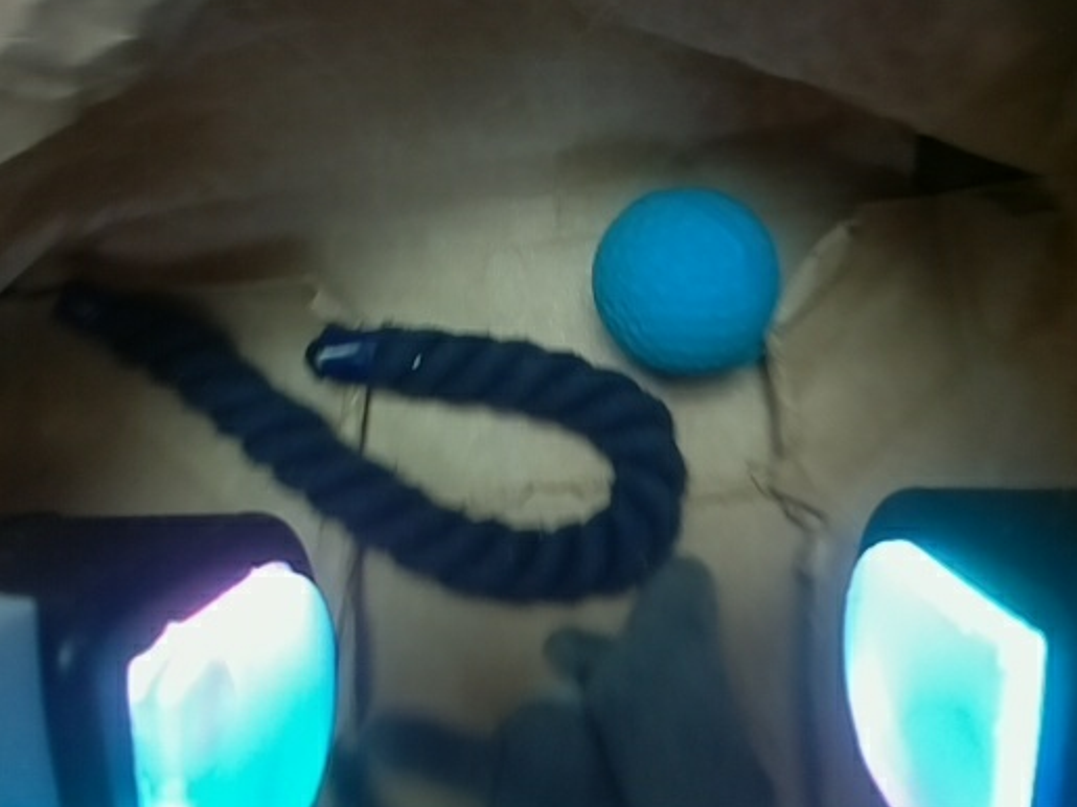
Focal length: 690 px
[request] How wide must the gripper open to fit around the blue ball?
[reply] roughly 4 cm
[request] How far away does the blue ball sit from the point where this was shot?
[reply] roughly 14 cm
